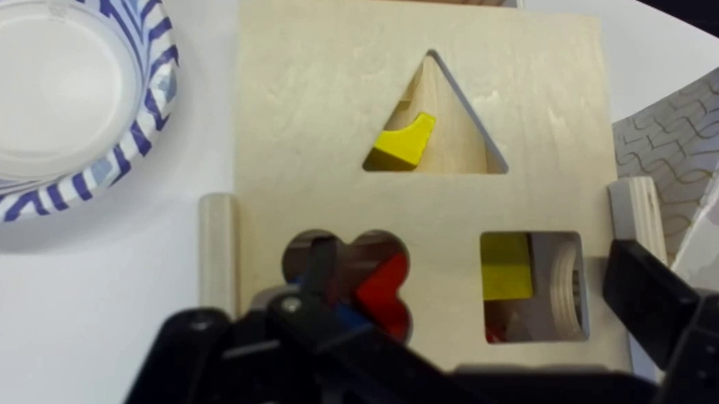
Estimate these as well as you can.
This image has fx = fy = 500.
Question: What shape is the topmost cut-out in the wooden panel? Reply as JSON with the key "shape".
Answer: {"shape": "triangle"}

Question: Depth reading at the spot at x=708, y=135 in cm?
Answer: about 20.0 cm

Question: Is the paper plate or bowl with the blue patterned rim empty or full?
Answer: It is empty

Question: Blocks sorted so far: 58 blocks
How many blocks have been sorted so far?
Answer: 58 blocks

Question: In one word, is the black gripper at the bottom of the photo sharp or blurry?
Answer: Blurry

